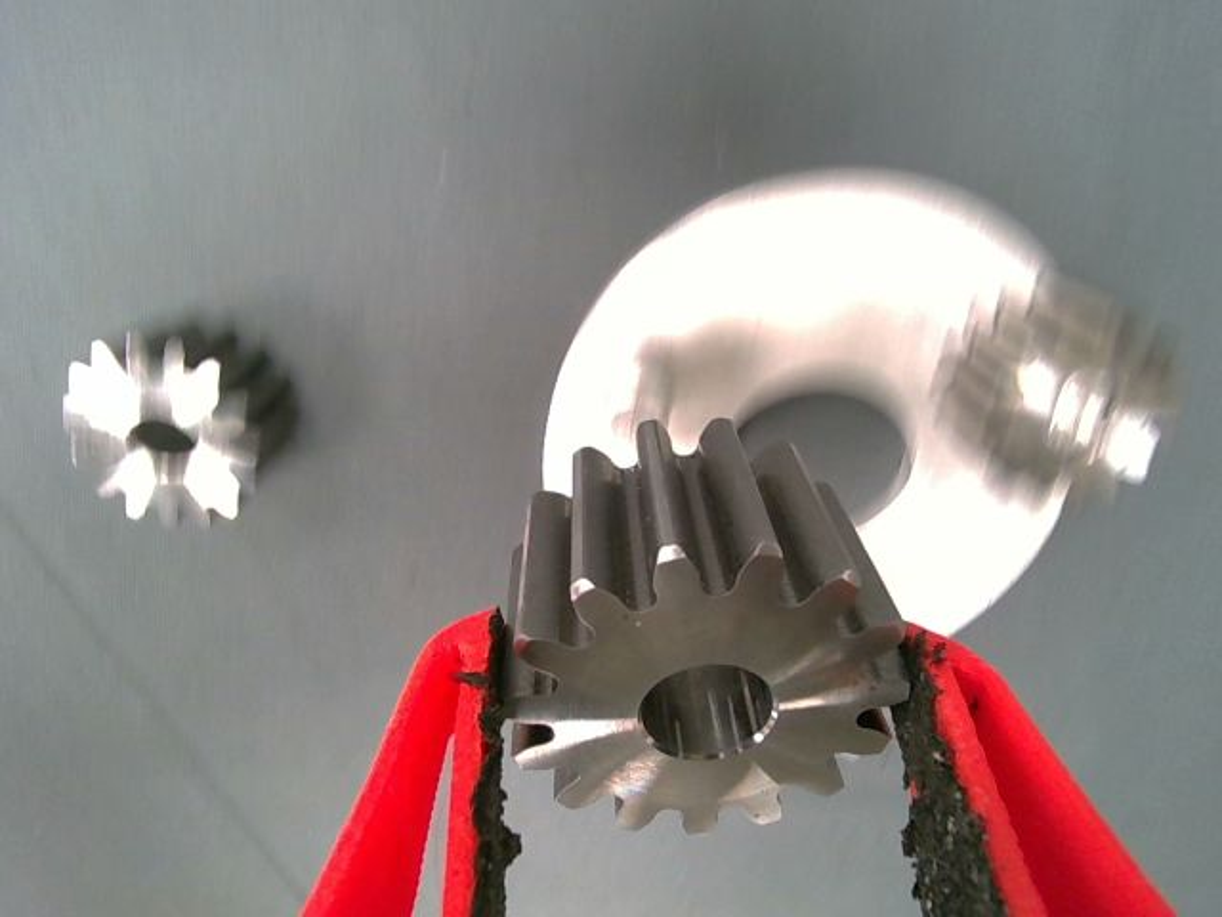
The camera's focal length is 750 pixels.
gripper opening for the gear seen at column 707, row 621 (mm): 43
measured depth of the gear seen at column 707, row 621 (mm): 79
